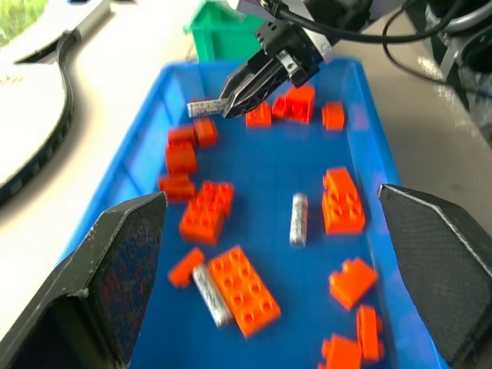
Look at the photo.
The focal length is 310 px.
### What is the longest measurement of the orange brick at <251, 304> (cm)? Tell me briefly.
Looks like 6.2 centimeters.

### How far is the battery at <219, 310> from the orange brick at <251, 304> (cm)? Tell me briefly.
Just about 2.3 centimeters.

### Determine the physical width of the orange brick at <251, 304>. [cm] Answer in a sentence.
My estimate is 3.0 centimeters.

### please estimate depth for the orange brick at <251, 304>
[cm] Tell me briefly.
Around 21.6 centimeters.

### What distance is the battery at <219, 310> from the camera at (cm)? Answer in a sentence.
I'd say 21.3 centimeters.

